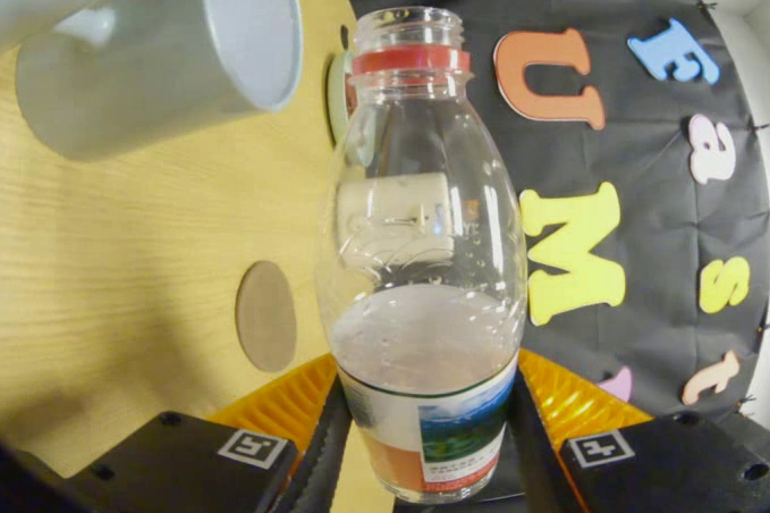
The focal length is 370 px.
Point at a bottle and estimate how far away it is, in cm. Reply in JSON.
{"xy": [420, 260], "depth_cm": 8.9}
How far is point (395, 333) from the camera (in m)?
0.090
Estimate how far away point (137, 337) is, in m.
0.134
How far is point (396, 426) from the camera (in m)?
0.095
